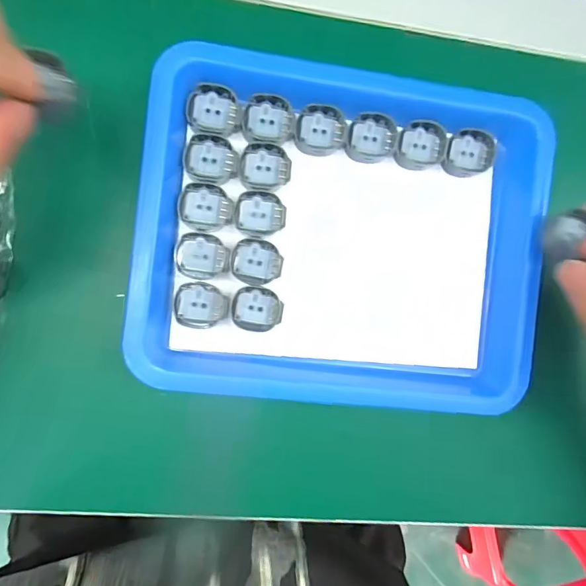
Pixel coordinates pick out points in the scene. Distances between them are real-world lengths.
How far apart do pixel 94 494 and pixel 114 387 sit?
8.2 cm

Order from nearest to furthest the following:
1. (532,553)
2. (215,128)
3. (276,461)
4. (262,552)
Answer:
(215,128)
(262,552)
(276,461)
(532,553)

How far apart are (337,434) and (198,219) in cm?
24.2

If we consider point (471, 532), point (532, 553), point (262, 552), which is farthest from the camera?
point (532, 553)

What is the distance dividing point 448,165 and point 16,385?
1.071ft

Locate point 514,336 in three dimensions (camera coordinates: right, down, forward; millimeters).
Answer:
(125, 24, 245)

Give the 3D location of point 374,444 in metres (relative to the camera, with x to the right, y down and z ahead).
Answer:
(0.070, 0.131, 0.375)

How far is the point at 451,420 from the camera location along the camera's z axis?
1.147ft

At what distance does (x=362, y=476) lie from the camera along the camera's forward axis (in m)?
0.370

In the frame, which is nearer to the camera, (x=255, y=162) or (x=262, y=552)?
(x=255, y=162)

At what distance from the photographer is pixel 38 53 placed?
17.4 cm

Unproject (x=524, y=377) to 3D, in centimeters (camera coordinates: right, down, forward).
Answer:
(12.9, 4.7, 24.1)

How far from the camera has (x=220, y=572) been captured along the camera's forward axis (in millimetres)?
259

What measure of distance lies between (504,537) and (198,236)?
1.218 meters

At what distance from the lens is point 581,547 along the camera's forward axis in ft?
2.135

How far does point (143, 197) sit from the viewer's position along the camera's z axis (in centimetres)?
21.5

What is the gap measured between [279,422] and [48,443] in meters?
0.185

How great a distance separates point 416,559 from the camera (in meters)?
1.059

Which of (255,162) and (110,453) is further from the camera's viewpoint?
(110,453)

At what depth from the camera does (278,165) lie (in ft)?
0.786

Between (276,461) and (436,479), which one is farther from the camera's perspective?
(276,461)

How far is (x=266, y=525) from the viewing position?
281 mm

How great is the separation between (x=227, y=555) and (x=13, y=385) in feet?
0.626
